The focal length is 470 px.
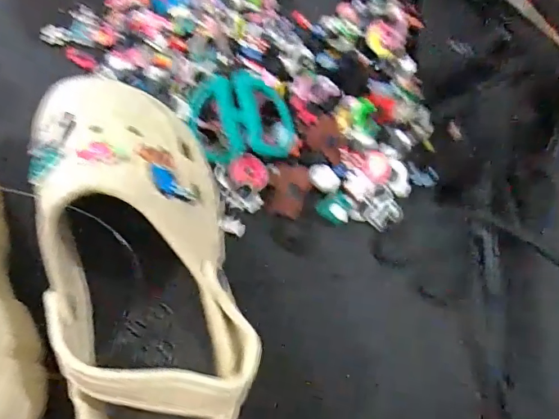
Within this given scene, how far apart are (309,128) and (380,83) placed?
8.6 cm

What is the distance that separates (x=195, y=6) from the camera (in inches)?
19.03

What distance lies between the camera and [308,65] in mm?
432

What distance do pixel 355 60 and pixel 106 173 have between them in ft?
0.918

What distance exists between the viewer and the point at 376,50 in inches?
17.62

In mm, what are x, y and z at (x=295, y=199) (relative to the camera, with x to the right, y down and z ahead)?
(13, -8, 382)

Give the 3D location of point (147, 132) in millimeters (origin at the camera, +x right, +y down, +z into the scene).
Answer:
(-86, -50, 299)

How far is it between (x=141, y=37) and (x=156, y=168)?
0.231 metres

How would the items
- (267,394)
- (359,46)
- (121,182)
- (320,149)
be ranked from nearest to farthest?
(121,182), (267,394), (320,149), (359,46)

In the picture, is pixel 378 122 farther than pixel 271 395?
Yes

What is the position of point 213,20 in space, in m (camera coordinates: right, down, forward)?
(-0.066, -0.189, 0.465)

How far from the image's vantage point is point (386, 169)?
40.3cm

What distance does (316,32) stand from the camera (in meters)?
0.460

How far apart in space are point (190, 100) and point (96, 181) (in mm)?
164

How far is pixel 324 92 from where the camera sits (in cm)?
42.2

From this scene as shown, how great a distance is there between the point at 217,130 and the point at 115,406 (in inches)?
8.90

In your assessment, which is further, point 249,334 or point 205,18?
point 205,18

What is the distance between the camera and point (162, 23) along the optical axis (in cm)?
46.0

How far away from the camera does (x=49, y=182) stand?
0.248 meters

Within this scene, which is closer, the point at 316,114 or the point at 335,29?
the point at 316,114

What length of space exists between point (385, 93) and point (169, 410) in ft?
1.059

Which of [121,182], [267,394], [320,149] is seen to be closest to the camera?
[121,182]

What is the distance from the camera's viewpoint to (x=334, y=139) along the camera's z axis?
408mm
